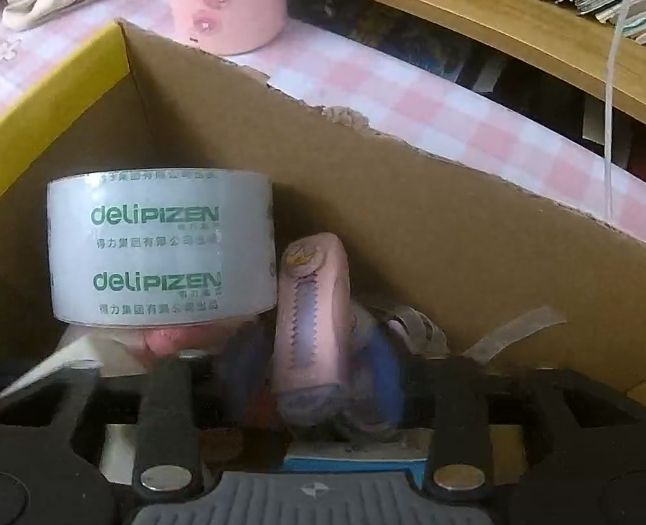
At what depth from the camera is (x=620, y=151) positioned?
0.378 meters

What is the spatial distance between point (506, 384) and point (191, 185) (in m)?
0.101

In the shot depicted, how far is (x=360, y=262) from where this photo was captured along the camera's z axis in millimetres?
196

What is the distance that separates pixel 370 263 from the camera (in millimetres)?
192

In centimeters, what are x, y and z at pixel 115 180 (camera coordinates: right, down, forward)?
(-6.0, -2.3, 13.5)

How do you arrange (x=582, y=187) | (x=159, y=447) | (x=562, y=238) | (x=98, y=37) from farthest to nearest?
(x=582, y=187)
(x=98, y=37)
(x=562, y=238)
(x=159, y=447)

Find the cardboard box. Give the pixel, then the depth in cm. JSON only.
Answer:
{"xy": [496, 237], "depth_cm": 14.2}

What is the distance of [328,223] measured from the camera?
0.604 feet

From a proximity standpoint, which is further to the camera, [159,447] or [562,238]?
[562,238]

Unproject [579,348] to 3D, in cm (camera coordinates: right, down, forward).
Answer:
(9.1, 3.2, 15.9)

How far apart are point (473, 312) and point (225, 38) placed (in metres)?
0.252

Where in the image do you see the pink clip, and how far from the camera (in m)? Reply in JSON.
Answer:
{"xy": [311, 304], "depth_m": 0.144}

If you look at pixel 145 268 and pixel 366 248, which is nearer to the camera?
pixel 145 268

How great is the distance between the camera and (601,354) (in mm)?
154

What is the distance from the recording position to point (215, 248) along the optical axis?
0.480 feet

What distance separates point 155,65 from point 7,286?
0.342 ft

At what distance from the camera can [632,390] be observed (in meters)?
0.155

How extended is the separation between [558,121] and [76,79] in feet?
1.284

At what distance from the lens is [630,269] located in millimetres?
121
